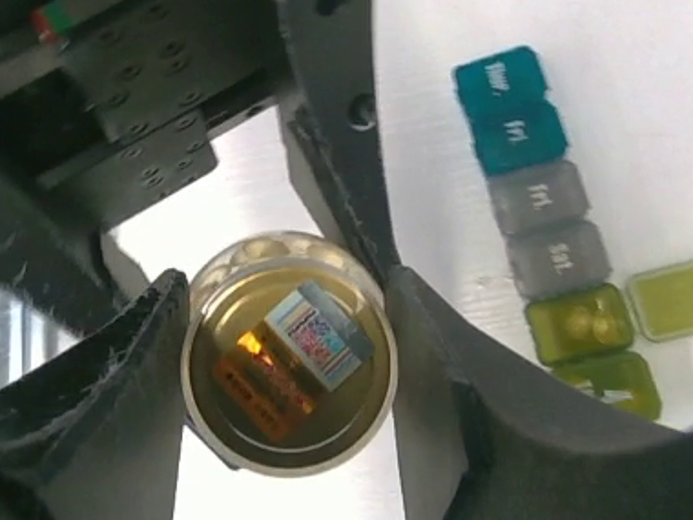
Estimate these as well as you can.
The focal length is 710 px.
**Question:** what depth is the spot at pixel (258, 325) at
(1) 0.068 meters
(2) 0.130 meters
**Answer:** (2)

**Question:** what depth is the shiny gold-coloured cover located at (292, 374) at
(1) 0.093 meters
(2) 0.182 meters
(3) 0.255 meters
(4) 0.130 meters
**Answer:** (4)

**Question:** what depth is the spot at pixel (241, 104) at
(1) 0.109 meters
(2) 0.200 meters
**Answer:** (2)

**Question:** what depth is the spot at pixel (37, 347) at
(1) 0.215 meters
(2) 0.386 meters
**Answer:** (2)

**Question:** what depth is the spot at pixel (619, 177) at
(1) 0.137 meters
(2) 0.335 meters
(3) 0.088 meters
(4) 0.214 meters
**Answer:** (2)

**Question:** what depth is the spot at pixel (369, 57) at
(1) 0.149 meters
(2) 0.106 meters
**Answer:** (1)

